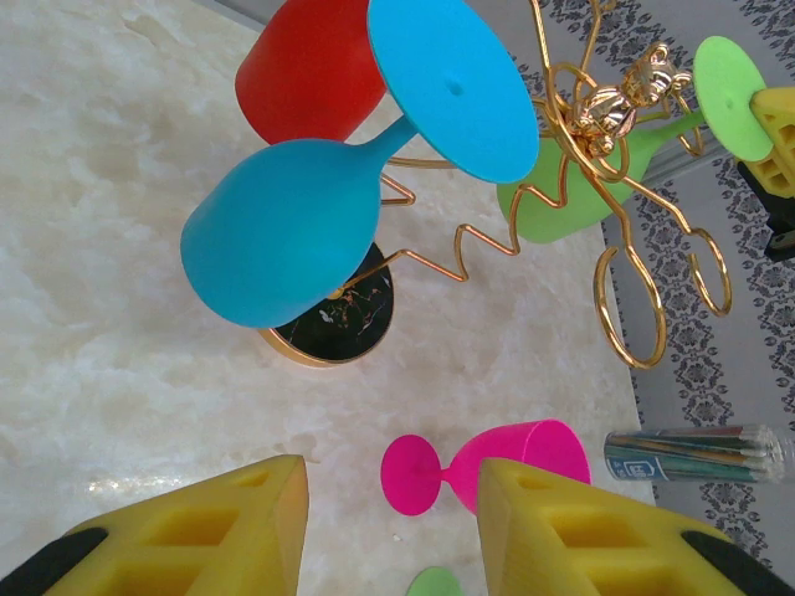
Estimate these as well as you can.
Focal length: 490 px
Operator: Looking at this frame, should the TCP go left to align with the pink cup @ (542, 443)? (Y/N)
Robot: N
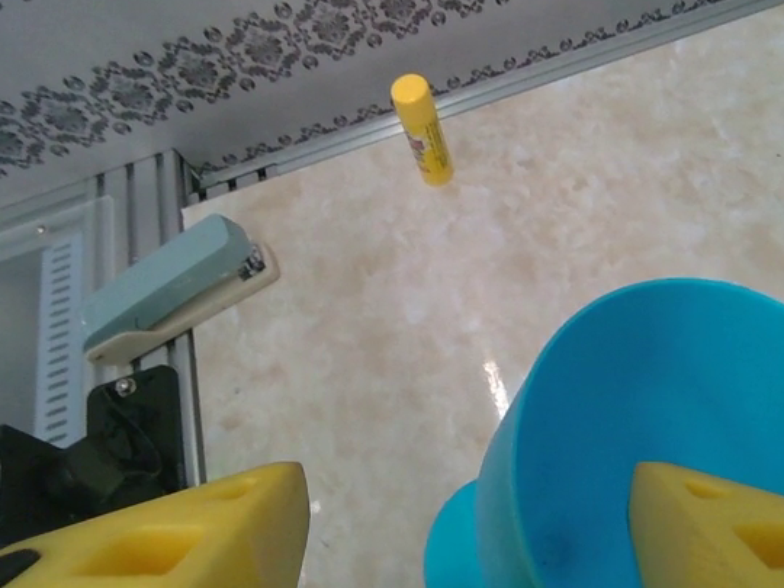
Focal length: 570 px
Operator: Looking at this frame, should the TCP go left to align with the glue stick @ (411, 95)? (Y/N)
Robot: Y
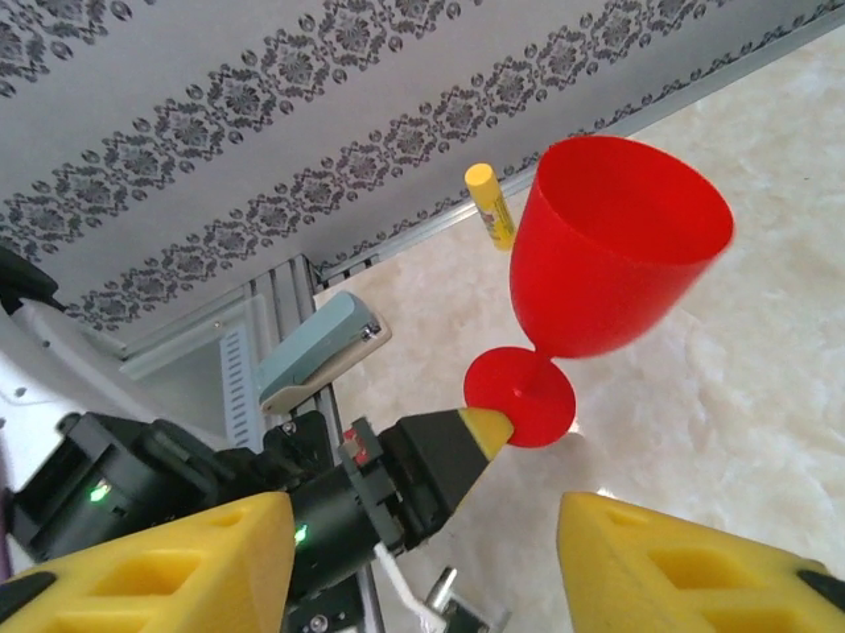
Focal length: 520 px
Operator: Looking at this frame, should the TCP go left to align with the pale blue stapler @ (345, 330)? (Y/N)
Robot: Y
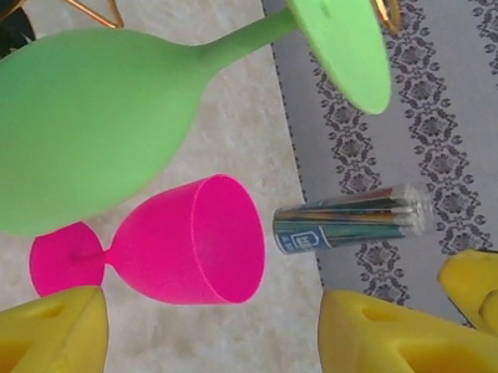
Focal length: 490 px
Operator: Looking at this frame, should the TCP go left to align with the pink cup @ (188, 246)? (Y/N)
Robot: Y
